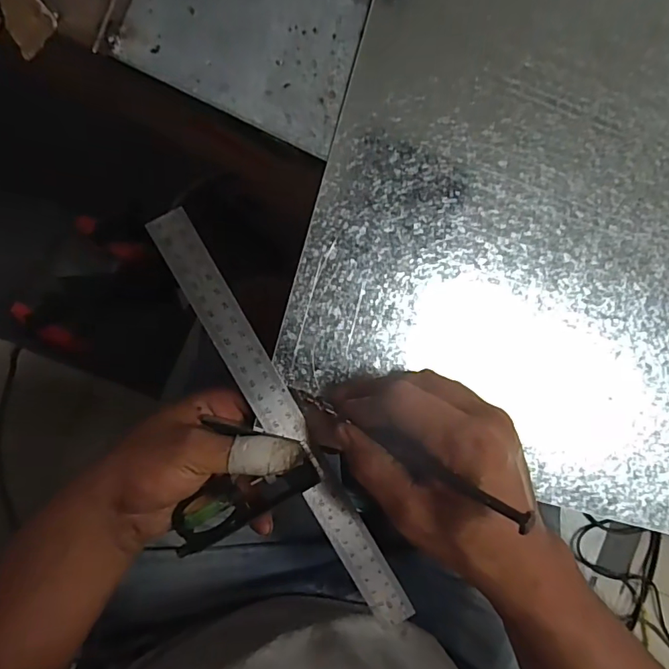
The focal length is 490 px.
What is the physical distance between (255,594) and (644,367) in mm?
350

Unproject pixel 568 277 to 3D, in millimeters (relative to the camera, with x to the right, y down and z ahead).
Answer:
(162, -37, 336)

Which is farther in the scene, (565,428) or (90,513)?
(565,428)

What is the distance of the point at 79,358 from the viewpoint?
88.0 cm

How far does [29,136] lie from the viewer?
797mm

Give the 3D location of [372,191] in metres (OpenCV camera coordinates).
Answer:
(0.025, -0.090, 0.323)

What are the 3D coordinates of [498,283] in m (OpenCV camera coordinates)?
(0.111, -0.032, 0.329)

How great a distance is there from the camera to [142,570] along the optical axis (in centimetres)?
38.7

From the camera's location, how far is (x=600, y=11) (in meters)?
0.345

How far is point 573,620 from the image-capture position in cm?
24.4

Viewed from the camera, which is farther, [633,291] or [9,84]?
[9,84]

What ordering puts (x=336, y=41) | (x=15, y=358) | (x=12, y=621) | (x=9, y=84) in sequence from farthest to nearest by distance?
(x=15, y=358), (x=9, y=84), (x=336, y=41), (x=12, y=621)

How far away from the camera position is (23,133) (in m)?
0.792

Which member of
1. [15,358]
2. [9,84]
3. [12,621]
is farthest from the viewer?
[15,358]

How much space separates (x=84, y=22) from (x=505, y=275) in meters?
0.301

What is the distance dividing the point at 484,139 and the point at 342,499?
0.258 m

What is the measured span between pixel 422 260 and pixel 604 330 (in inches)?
5.44

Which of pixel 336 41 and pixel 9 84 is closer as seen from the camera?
pixel 336 41

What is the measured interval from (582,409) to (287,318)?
21.3 centimetres

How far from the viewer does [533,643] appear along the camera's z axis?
9.79 inches

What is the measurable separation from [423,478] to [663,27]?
0.359 meters

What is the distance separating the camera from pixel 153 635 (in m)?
0.377

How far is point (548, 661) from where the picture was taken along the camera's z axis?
249 mm
